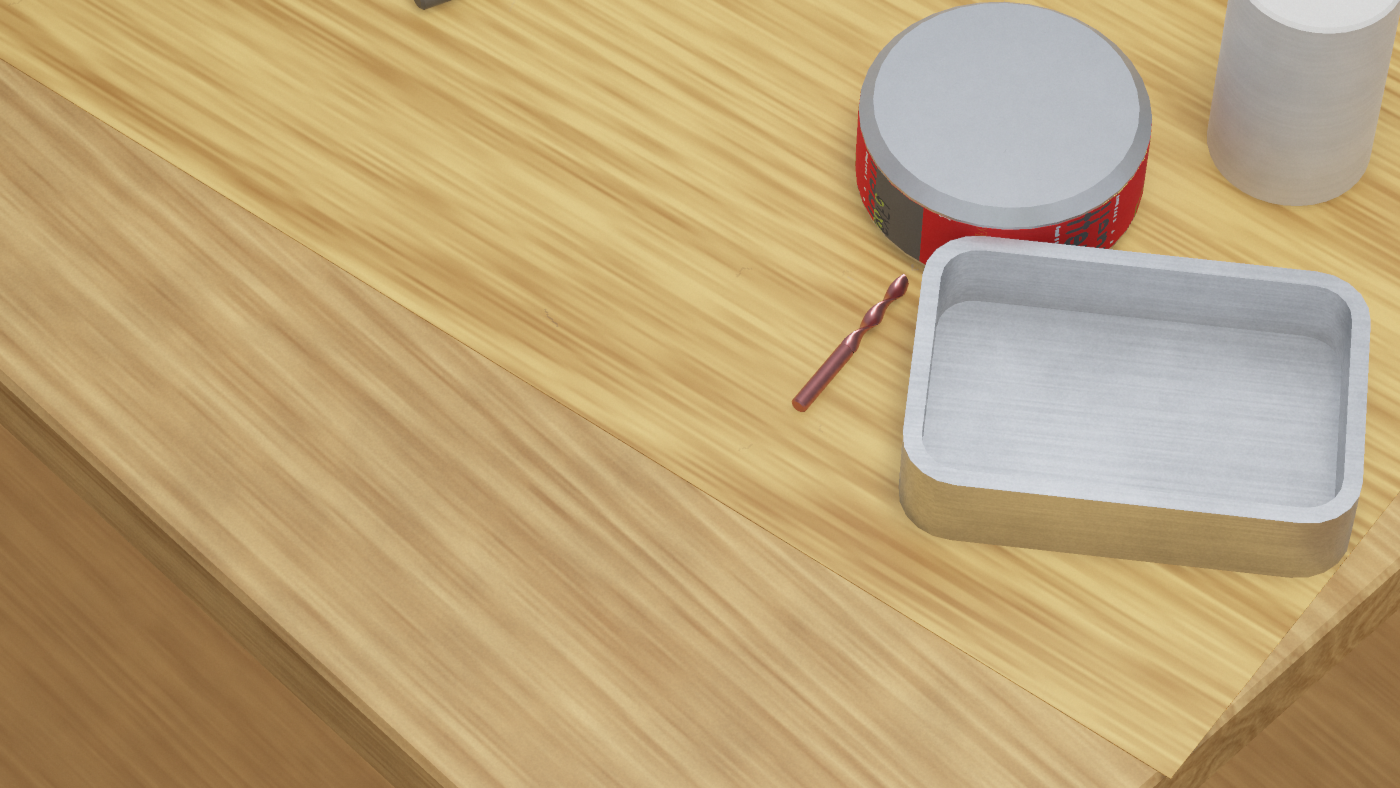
**Would the tray at pixel (1136, 406) make it through a 0.2 ft-wide passage? (yes/no)**
no

